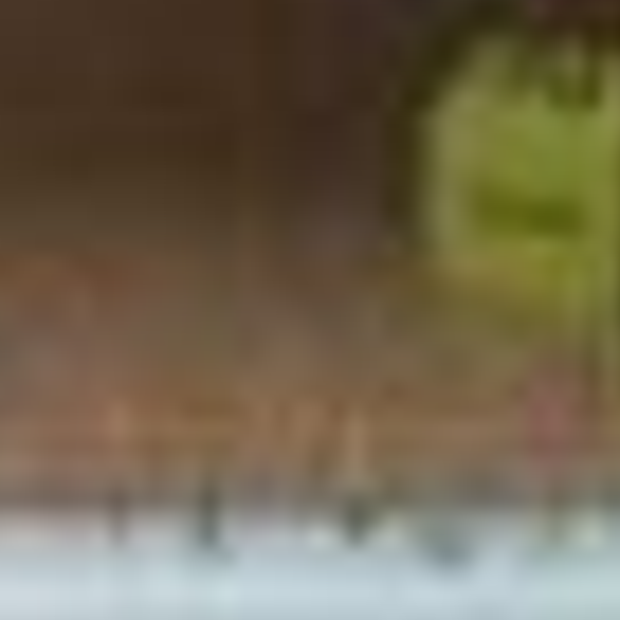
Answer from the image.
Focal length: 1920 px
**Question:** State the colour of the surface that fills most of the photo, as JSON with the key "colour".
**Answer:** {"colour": "brown"}

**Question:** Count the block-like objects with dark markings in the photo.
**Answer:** Just one

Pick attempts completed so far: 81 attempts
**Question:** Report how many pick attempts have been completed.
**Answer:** 81 pick attempts have been completed so far.

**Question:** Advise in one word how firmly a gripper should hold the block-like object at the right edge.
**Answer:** Gently

**Question:** Relative to the camera, is the yellow block at [537, 173] nearer than the surface at [300, 155]? Write 1 for yes and 0 for no.
**Answer:** 1

